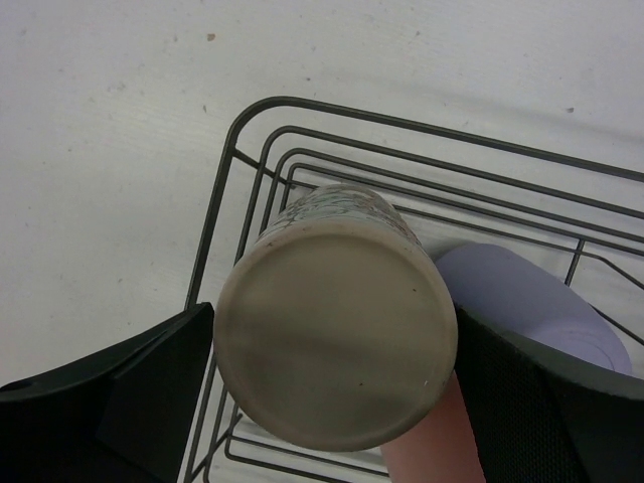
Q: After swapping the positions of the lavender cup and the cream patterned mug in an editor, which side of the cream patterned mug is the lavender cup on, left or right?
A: left
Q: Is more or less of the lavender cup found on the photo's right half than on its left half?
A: more
